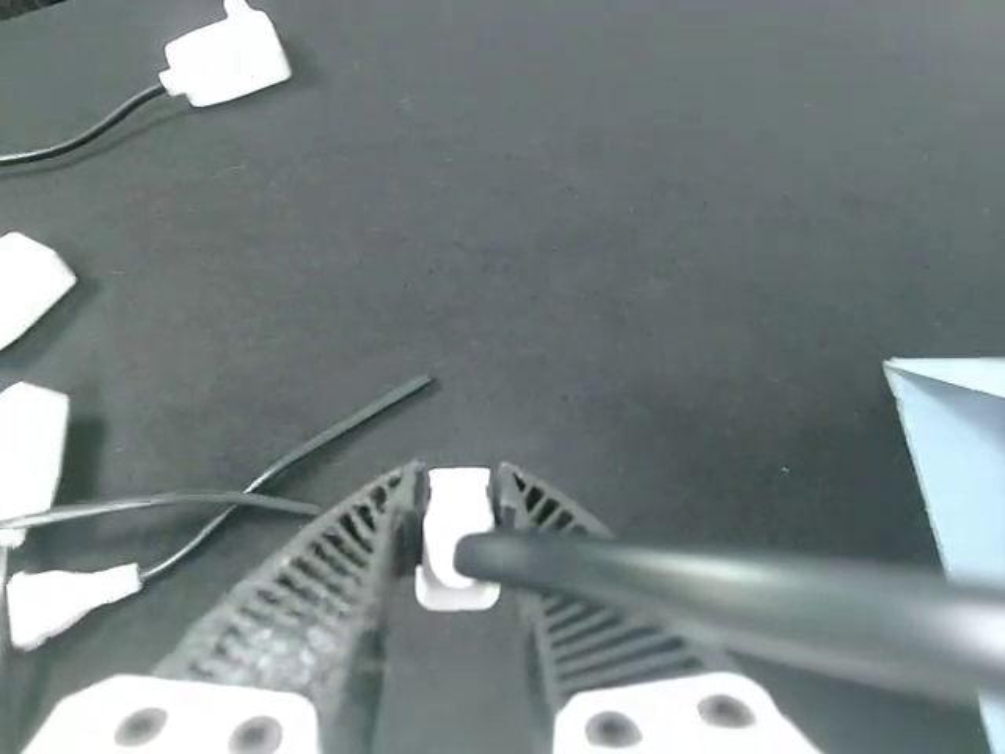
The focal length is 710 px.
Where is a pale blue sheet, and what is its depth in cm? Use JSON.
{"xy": [958, 456], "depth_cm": 25.0}
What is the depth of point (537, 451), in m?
0.259
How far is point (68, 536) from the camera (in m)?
0.257
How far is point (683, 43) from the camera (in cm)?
34.1
